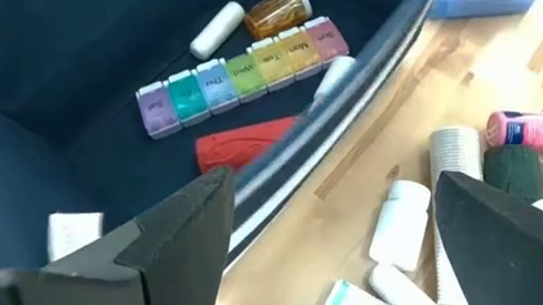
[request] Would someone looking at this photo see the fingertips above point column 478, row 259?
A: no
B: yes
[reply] B
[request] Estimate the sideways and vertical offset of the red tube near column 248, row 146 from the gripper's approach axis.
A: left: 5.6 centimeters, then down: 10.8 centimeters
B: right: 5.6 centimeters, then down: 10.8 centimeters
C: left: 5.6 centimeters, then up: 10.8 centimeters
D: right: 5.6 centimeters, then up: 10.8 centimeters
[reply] A
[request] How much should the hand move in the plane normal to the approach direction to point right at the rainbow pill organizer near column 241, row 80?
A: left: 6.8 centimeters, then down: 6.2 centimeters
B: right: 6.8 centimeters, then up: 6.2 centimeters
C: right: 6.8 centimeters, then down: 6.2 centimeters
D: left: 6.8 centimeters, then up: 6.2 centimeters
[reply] A
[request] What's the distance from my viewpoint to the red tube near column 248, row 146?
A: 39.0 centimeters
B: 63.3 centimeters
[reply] A
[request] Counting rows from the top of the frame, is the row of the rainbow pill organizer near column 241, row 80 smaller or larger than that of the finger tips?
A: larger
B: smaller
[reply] B
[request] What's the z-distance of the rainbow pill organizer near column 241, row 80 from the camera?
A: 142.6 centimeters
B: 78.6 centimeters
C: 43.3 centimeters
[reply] C
